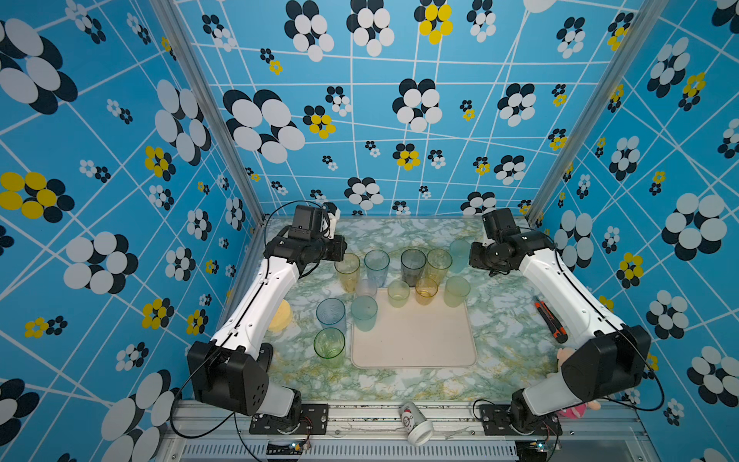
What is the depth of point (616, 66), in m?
0.784
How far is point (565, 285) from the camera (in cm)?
49.5
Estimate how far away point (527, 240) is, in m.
0.573
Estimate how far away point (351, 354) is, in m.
0.855
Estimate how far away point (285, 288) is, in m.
0.525
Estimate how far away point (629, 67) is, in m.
0.780
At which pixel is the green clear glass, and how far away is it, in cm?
(332, 357), 72.5 cm
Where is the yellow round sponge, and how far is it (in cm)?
(281, 318), 91.4 cm
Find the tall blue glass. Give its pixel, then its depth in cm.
(375, 260), 97.2 cm
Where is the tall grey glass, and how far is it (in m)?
(413, 260), 0.983 m
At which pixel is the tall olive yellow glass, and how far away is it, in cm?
(437, 268), 90.2 cm
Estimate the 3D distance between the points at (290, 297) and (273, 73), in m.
0.705
